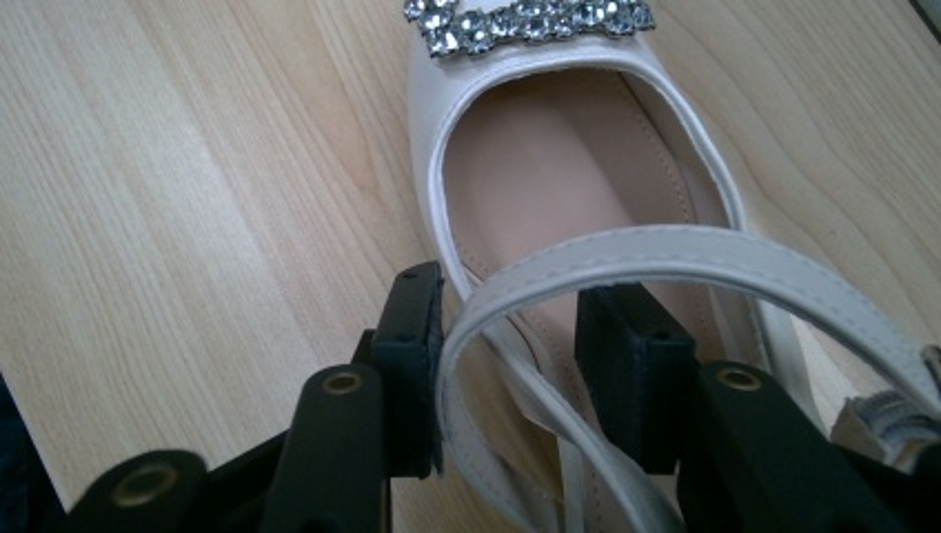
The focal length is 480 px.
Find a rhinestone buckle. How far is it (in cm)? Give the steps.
Position in the image: (527, 23)
Endpoints: (418, 28), (653, 28)
Size in pixels = 653 - 418 = 235 px
Actual size ≈ 5.4 cm
Depth = focal length × actual size / size in pixels = 480 × 5.4 / 235 = 11.0 cm
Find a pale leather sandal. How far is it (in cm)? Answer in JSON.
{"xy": [562, 149], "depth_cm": 15.2}
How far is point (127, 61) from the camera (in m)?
0.154
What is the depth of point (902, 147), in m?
0.154
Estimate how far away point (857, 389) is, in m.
0.139
